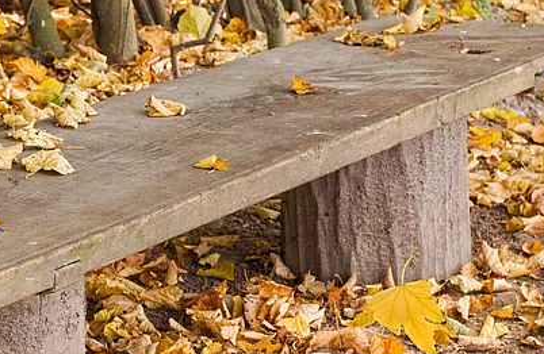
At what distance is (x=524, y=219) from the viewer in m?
4.40

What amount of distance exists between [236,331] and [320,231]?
49 centimetres

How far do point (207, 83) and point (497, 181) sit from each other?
122 centimetres

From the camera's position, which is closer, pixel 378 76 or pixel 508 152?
pixel 378 76

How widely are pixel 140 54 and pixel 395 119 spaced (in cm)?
188

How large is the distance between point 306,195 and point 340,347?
0.51 metres

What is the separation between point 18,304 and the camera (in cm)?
269

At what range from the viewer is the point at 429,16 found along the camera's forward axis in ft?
19.0

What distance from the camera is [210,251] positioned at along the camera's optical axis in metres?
4.11

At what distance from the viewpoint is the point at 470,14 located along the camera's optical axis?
234 inches

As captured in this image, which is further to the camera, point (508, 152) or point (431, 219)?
point (508, 152)

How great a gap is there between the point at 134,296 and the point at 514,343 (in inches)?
33.0

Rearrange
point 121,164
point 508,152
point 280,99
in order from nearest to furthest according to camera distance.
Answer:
point 121,164
point 280,99
point 508,152

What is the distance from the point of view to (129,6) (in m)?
5.10

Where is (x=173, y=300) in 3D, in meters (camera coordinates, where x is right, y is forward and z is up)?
(-0.22, 3.75, -0.28)

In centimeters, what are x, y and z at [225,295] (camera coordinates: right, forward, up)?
(-11, 383, -27)

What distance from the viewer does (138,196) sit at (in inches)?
112

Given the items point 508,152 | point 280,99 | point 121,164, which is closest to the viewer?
point 121,164

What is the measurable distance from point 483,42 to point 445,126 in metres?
0.33

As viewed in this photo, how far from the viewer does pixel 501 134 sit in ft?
16.5

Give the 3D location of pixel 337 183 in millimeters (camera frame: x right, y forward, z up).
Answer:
(153, 3928, -14)

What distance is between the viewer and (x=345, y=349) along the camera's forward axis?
3517mm

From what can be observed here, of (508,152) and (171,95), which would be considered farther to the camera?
(508,152)
